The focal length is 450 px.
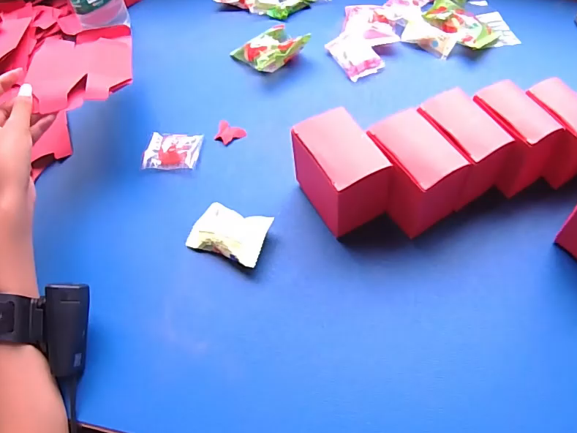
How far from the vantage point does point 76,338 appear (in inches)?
12.27

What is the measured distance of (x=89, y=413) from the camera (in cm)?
30.9

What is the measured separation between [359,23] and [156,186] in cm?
28.2

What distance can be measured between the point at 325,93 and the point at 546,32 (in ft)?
1.004

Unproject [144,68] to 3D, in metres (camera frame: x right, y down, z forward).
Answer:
(-0.177, -0.178, 0.505)

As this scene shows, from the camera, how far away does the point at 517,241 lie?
33.8 cm

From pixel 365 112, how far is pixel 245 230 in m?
0.173

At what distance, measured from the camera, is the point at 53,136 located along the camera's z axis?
0.455 m

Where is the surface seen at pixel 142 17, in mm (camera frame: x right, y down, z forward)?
(-206, -271, 554)

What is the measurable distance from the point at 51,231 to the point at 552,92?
47.5cm

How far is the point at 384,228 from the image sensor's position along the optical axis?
0.359 meters

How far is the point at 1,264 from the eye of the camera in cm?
28.9

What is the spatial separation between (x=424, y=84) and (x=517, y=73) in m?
0.112

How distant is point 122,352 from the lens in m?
0.332

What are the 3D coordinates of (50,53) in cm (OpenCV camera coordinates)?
(-25.4, -17.2, 40.6)

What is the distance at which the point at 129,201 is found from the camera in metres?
0.404

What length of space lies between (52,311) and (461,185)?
1.052 ft

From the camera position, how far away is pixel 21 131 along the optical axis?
321 millimetres
